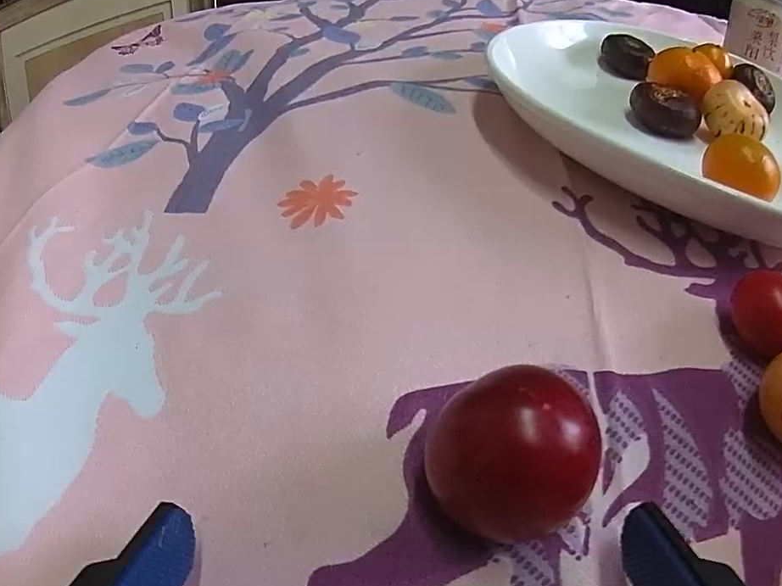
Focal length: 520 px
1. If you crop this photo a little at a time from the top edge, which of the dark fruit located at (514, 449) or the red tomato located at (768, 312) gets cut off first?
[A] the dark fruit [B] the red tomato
B
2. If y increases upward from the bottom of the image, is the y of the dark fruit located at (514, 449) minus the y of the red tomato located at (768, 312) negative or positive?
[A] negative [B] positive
A
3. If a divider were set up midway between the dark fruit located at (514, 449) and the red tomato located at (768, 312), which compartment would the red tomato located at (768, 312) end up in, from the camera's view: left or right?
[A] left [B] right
B
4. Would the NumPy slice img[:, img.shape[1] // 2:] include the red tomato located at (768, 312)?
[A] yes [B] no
A
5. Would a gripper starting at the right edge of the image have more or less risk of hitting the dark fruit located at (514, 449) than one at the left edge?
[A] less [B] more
B
